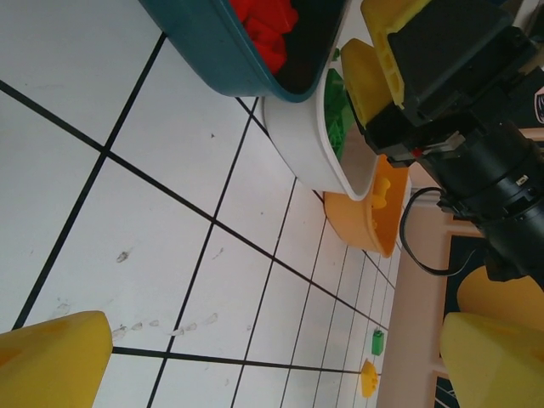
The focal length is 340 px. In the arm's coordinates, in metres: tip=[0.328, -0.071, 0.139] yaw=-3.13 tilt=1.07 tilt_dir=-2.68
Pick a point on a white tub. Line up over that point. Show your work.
White tub: at (306, 161)
Where the gripper would land: (45, 267)
Error right in the picture ~ 0.212 m
Error up in the picture ~ 0.059 m
Picture right, in the arm's axes = (cos(yaw), sin(yaw)) = (cos(-3.13), sin(-3.13)) = (-1.000, -0.012)
Picture up, in the arm's axes = (-sin(yaw), cos(yaw)) = (0.012, -1.000)
Move = error right * picture right + error up * picture up = 0.212 * (-1.000, -0.012) + 0.059 * (0.012, -1.000) = (-0.211, -0.062) m
Goal = tip + move = (0.328, -0.071) + (-0.211, -0.062) = (0.117, -0.133) m
Distance to move = sqrt((-0.211)**2 + (-0.062)**2) = 0.220 m
Lined up already (within 0.02 m)? 0.220 >= 0.02, so no
